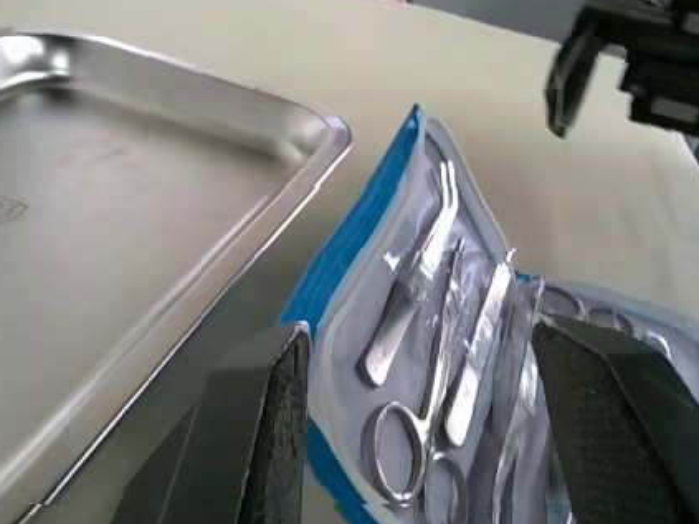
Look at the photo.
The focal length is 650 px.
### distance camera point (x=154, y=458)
6.6 centimeters

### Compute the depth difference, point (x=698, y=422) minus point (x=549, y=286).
-21.4 centimeters

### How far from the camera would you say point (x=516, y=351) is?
22.6 centimeters

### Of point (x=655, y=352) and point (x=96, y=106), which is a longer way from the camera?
point (x=96, y=106)

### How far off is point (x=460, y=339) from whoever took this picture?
20.9 centimeters

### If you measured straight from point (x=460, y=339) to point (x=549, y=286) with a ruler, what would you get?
8.9 centimeters

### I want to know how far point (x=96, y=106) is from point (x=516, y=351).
27.2 centimeters

